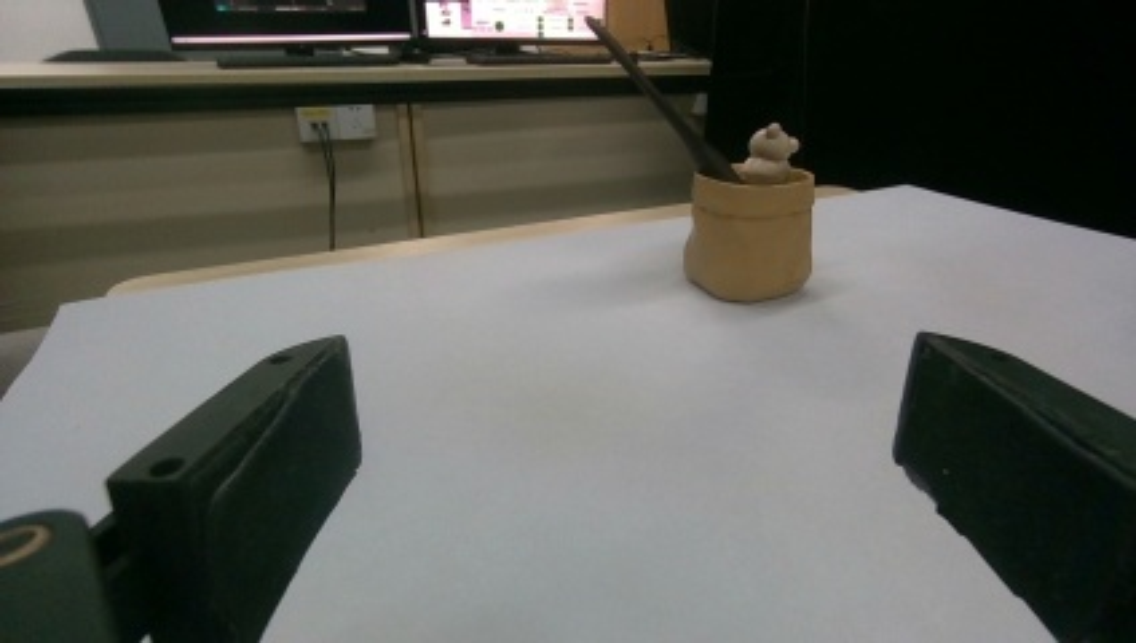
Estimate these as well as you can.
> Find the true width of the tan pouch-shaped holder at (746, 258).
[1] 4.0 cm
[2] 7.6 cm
[2] 7.6 cm
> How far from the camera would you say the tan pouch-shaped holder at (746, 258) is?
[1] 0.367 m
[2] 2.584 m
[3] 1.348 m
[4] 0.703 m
[1] 0.367 m
